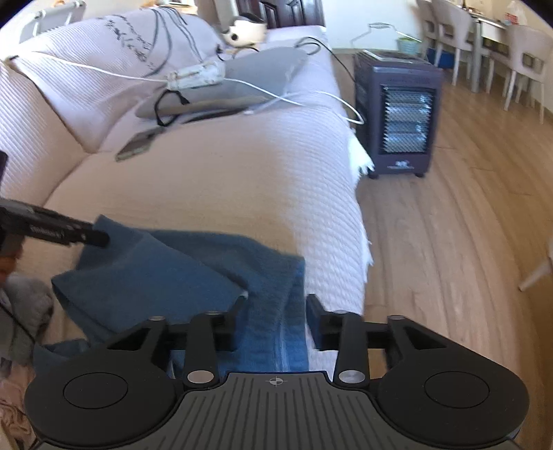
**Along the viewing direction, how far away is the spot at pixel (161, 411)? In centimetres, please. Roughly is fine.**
4 cm

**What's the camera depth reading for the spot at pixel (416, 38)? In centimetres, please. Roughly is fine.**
199 cm

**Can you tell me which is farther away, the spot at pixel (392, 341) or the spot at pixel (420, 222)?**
The spot at pixel (420, 222)

